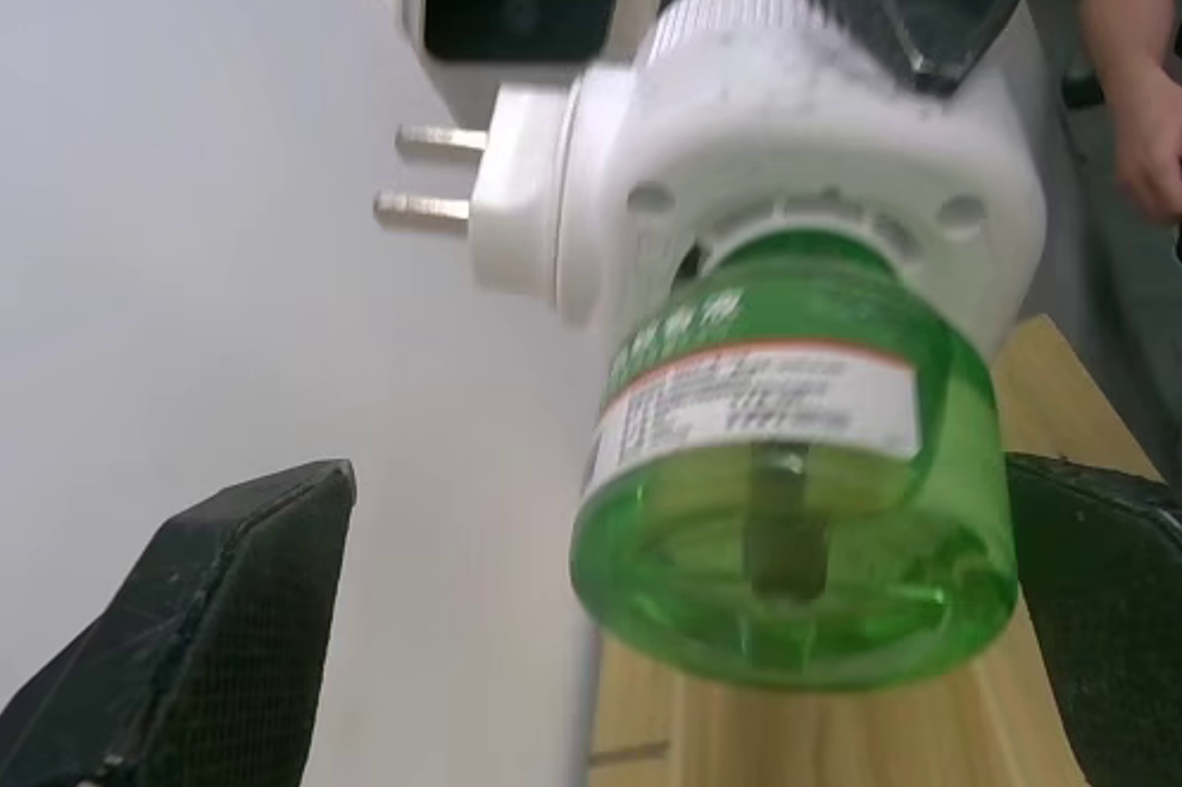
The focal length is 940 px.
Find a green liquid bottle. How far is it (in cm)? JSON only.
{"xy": [793, 526], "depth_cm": 8.3}
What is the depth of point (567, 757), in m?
0.545
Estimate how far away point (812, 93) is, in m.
0.099
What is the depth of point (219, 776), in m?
0.066
